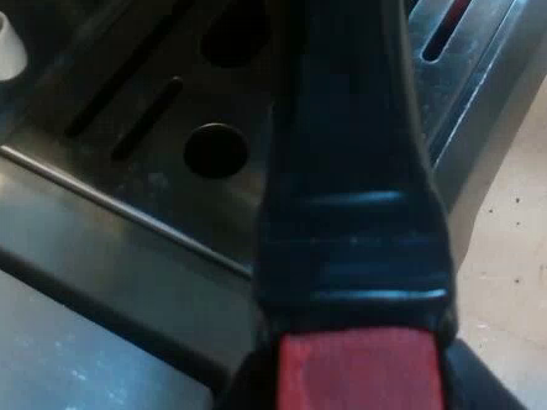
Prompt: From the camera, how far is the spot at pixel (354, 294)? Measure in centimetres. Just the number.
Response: 9.3

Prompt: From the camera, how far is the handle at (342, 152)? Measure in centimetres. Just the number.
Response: 10.6

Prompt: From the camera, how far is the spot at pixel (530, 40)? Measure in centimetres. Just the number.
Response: 25.1

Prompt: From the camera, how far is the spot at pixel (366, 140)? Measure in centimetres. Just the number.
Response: 10.6

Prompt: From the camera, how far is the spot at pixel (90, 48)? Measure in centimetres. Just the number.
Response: 24.7

